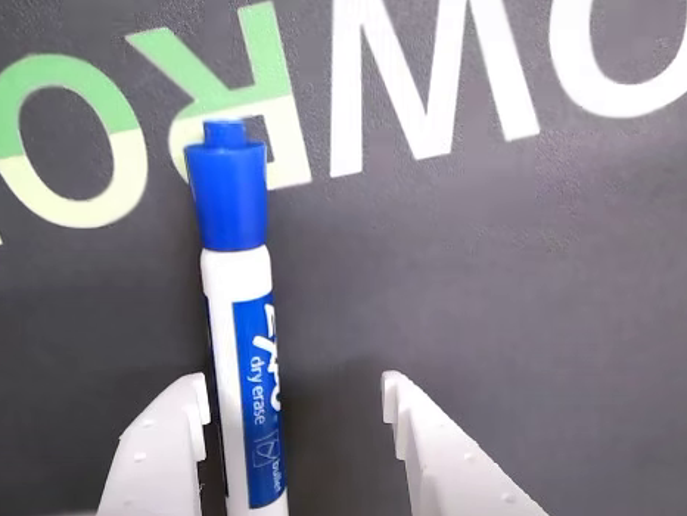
Depth estimate for the green lettering at (x=67, y=148), please. No need to be exact. Answer NOT_FOUND if you can't see it. 13 centimeters
does point (x=182, y=400) sit closer to the lens than point (x=434, y=378) does
Return a boolean. true
